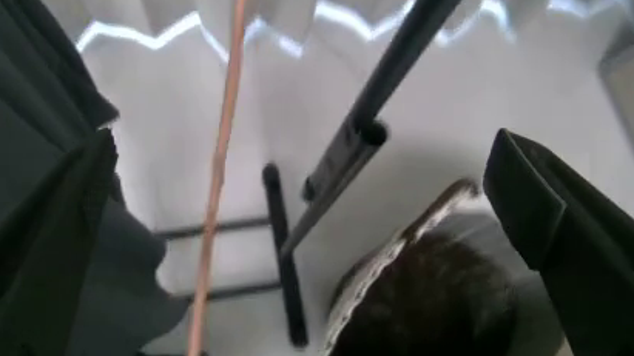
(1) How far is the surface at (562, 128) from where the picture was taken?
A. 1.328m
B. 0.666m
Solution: A
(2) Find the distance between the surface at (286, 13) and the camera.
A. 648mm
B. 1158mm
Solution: B
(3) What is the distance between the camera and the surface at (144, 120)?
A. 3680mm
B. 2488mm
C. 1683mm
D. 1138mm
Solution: D
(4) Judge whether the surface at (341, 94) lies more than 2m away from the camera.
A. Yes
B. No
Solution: B
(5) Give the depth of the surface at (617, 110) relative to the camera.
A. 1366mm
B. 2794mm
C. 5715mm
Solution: A
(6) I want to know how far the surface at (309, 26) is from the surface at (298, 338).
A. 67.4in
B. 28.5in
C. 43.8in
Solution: B
